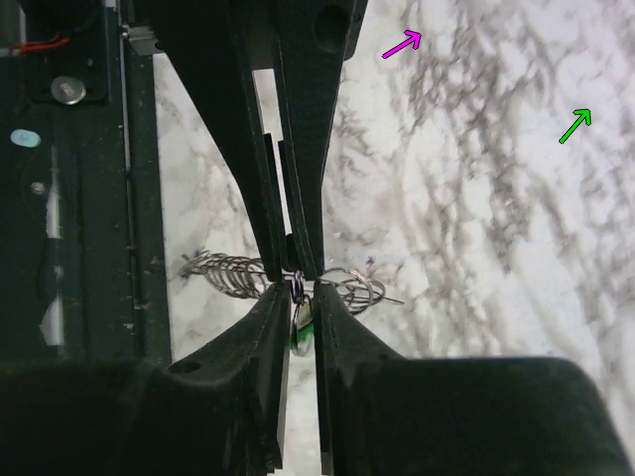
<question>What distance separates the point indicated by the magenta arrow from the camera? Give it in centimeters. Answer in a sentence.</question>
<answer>Seen from the camera, the point indicated by the magenta arrow lies at a depth of 48.7 cm.</answer>
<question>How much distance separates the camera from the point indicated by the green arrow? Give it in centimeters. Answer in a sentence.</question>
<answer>The point indicated by the green arrow lies at roughly 53.0 cm from the camera.</answer>
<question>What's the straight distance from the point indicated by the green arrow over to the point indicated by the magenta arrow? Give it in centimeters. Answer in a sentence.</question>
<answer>In the real scene, the point indicated by the green arrow and the point indicated by the magenta arrow are separated by 26.2 cm, point to point.</answer>
